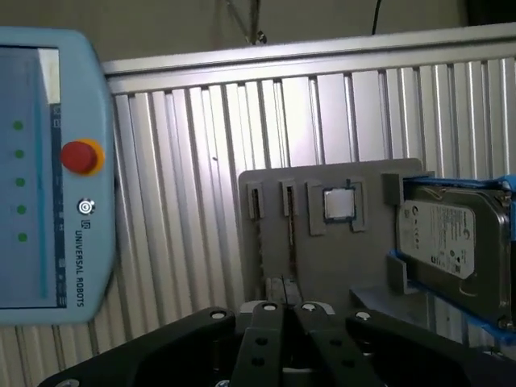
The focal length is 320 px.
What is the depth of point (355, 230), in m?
0.358
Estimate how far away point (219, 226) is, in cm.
35.9
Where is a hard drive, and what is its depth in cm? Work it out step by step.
Pixel: (454, 237)
Edges: (456, 181), (456, 305)
Apparent span = 305 − 181 = 124 px
Actual span ≈ 10.5 cm
Distance from the camera = focal length × actual span ÷ apparent span = 320 × 10.5 ÷ 124 = 27.1 cm
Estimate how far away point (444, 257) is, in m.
0.276
